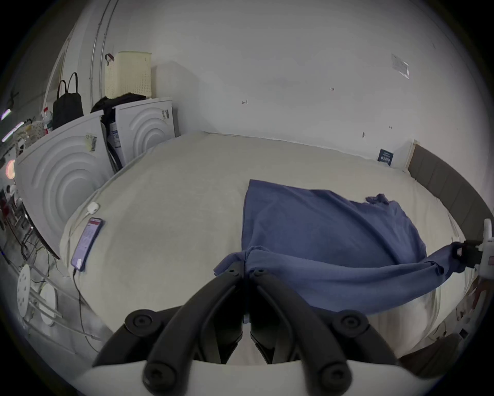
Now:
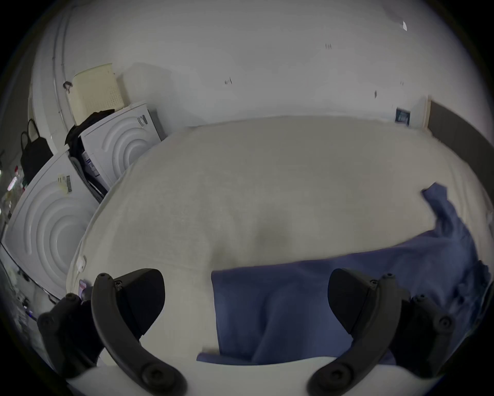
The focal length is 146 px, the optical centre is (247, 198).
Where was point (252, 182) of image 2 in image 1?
[250, 176]
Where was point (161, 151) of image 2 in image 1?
[180, 145]
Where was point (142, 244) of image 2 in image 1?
[168, 197]
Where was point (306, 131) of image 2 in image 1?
[293, 155]
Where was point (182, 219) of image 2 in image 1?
[201, 187]
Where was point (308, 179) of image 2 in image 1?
[285, 181]
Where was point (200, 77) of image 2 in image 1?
[223, 93]
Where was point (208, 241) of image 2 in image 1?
[218, 199]
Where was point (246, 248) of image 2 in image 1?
[241, 205]
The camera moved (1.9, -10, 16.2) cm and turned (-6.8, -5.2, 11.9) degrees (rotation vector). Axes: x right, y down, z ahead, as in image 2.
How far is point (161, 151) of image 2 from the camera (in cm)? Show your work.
Match in image 1: (180, 145)
Lens distortion: too large to triangulate
Depth ≈ 60.9 cm
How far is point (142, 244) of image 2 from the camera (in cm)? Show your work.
Match in image 1: (168, 197)
Lens distortion: too large to triangulate
Depth ≈ 24.0 cm
